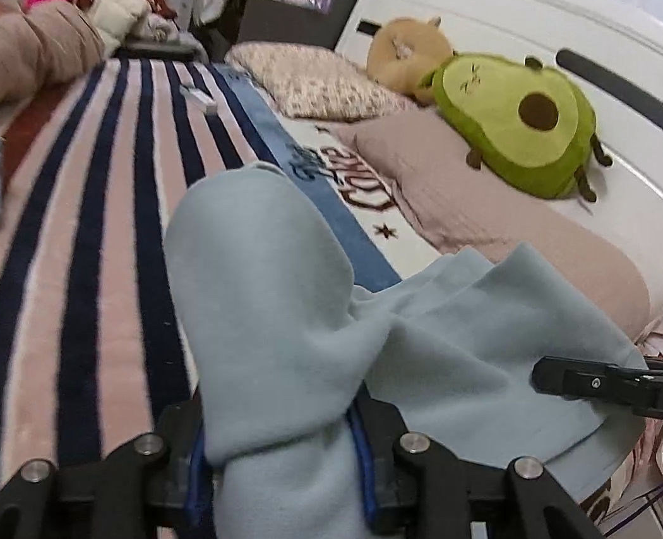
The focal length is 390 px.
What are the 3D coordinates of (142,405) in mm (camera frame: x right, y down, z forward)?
(-128, 95, 232)

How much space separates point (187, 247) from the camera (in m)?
0.109

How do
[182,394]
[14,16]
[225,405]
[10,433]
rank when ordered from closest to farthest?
[225,405], [10,433], [182,394], [14,16]

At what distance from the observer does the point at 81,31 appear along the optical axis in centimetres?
63.5

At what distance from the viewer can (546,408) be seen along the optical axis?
182 mm

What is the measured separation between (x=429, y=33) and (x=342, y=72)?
308 mm

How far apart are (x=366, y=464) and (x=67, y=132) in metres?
0.675

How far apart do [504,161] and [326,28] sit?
105.8 cm

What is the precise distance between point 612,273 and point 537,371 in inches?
16.06

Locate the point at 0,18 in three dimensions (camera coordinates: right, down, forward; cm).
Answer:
(-55.5, -45.0, 37.5)

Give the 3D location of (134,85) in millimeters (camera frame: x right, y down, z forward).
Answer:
(-461, -449, 771)

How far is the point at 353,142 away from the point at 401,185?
186 millimetres

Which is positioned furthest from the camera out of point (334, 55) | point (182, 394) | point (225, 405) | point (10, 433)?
point (334, 55)

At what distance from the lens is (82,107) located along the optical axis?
1.964 ft

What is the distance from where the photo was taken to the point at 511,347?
0.203 m

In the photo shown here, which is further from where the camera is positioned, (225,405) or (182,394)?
(182,394)

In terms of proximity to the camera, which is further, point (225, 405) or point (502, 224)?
point (502, 224)

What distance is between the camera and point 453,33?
94.5 cm

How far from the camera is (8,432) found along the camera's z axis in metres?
0.168

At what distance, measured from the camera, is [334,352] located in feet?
0.313

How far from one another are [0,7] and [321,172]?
2.434ft

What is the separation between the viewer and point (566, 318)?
7.82 inches

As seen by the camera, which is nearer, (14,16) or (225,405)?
(225,405)
